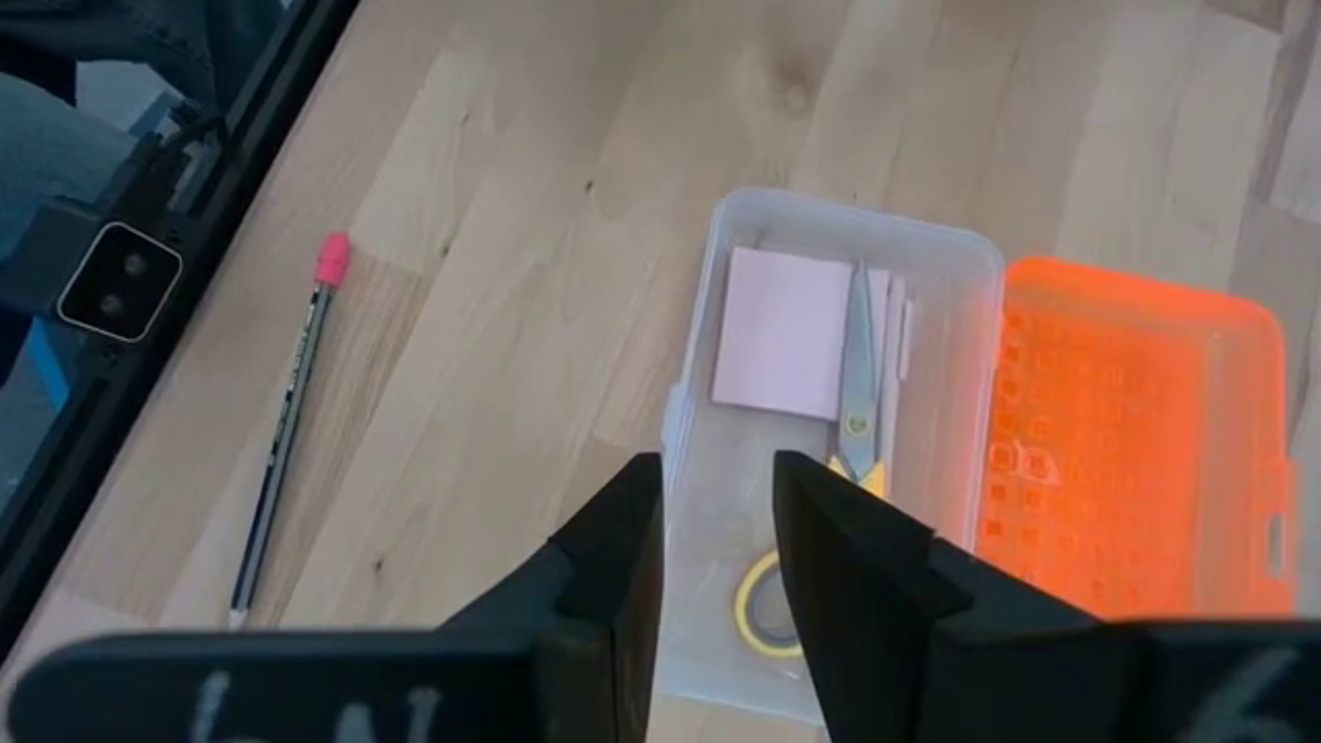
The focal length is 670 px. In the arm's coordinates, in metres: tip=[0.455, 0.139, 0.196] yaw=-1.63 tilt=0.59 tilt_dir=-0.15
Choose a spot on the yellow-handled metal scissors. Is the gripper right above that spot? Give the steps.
Yellow-handled metal scissors: at (855, 409)
Going straight down, the gripper lands at: (653, 513)
Offset right in the image ≈ 0.096 m
Offset up in the image ≈ 0.049 m
Image right, in the arm's axes = (cos(yaw), sin(yaw)) = (cos(-1.63), sin(-1.63)) = (-0.059, -0.998)
Image up, in the arm's axes = (-sin(yaw), cos(yaw)) = (0.998, -0.059)
Move = offset right × image right + offset up × image up = 0.096 × (-0.059, -0.998) + 0.049 × (0.998, -0.059) = (0.043, -0.099) m
Goal = tip + move = (0.455, 0.139) + (0.043, -0.099) = (0.498, 0.040) m
Length of the move = √(0.043² + (-0.099)²) = 0.108 m
Lined up (within 0.02 m)? 0.108 ≥ 0.02, so no
